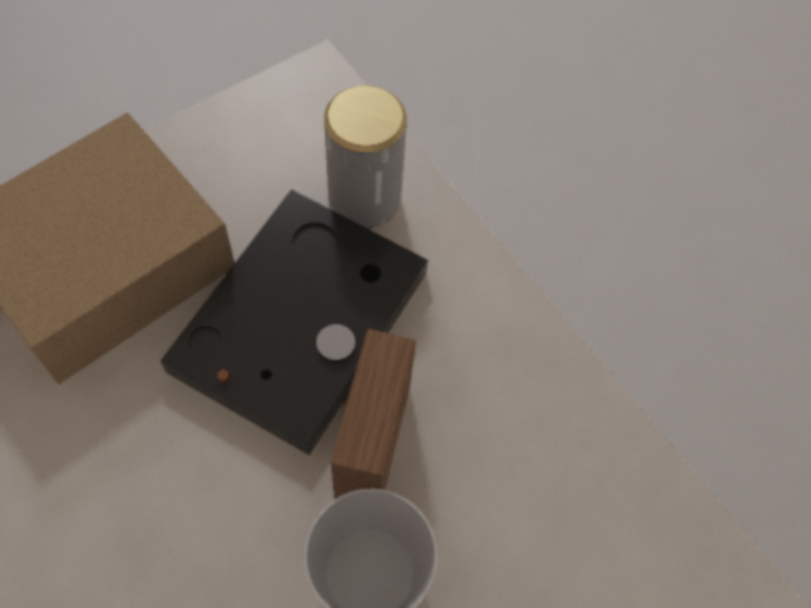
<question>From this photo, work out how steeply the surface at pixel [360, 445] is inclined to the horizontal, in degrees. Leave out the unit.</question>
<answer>0</answer>
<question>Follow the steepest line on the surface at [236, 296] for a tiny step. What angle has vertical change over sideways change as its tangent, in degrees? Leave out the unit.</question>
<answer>0</answer>
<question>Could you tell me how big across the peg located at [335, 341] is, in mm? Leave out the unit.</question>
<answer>30</answer>
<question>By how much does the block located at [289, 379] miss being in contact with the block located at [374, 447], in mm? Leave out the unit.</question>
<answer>5</answer>
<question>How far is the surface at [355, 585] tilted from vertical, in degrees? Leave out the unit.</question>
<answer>90</answer>
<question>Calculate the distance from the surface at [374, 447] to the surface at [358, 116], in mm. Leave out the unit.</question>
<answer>264</answer>
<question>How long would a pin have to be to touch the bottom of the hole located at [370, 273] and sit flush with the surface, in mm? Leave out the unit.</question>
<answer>20</answer>
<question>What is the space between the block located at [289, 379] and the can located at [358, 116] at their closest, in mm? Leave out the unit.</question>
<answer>5</answer>
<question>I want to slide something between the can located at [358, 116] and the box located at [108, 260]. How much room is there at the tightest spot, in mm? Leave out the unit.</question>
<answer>98</answer>
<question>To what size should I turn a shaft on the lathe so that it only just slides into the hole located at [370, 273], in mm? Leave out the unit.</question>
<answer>18</answer>
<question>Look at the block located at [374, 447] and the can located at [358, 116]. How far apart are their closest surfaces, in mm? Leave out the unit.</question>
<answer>141</answer>
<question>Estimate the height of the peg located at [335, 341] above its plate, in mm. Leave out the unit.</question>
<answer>6</answer>
